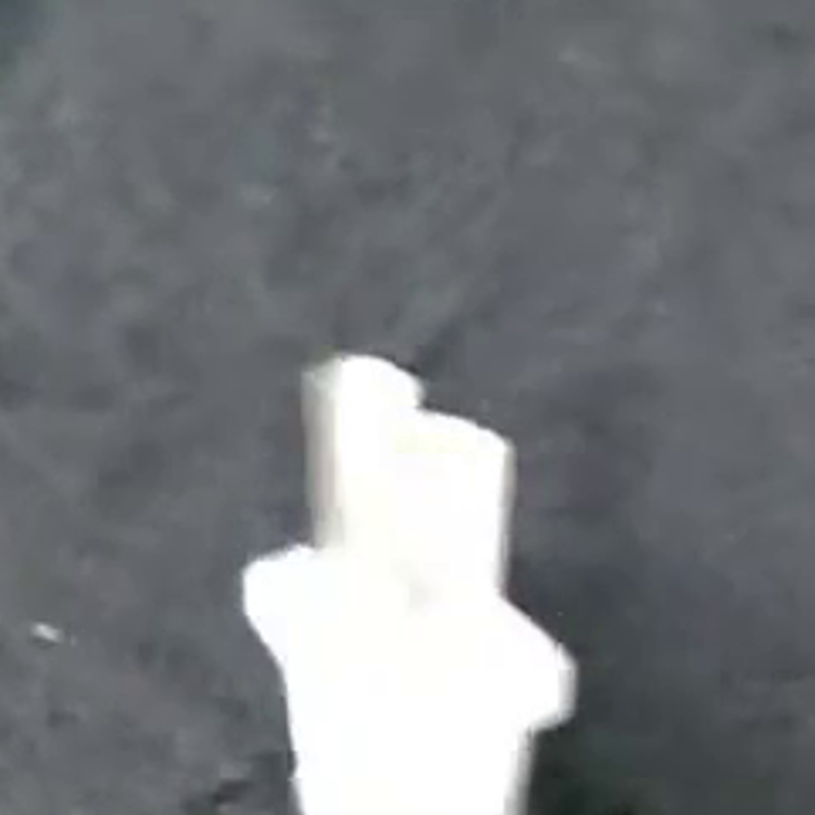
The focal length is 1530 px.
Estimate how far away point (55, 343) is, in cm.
10.4
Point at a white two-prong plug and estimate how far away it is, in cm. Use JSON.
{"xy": [400, 691], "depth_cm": 10.9}
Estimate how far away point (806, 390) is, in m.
0.105
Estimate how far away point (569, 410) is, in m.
0.106
